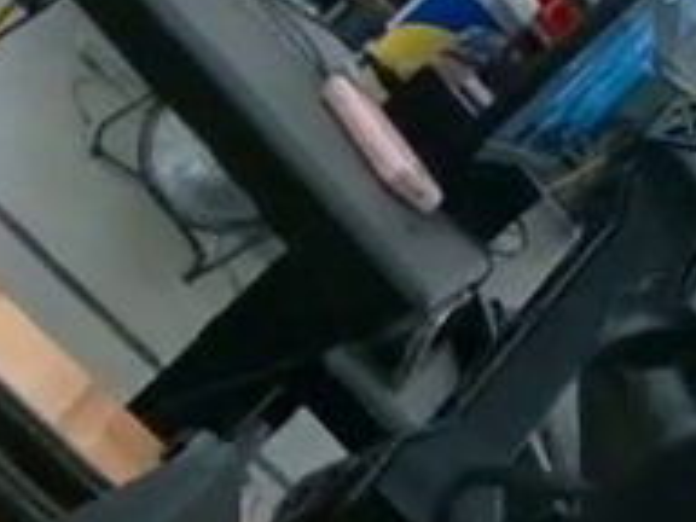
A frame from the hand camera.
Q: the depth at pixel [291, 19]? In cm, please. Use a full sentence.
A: In camera coordinates, pixel [291, 19] has a depth of 123.3 centimeters.
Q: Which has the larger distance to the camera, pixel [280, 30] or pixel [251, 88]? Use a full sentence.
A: Comparing pixel [251, 88] and pixel [280, 30], the more distant object is pixel [280, 30].
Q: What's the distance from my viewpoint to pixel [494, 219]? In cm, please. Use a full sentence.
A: Along the camera's viewing axis, pixel [494, 219] is 110.5 centimeters out.
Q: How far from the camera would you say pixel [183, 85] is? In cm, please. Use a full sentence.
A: From the look of it, pixel [183, 85] is 93.4 centimeters from the camera.
